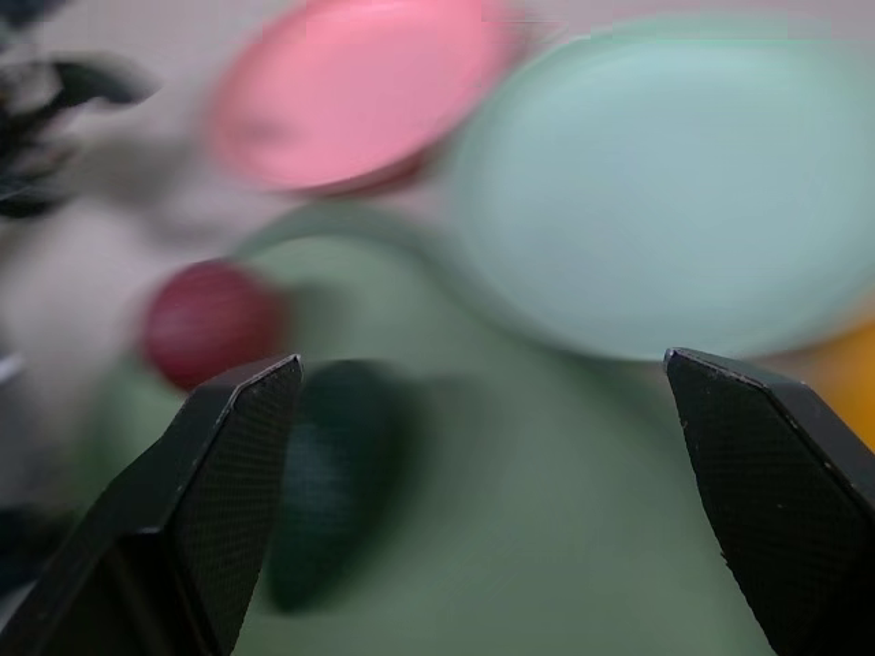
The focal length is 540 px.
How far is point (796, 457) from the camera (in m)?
0.066
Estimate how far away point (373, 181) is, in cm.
27.4
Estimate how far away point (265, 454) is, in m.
0.082
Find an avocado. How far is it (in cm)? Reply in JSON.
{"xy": [335, 466], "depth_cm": 17.1}
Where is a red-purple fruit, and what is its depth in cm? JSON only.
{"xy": [207, 321], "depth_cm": 21.6}
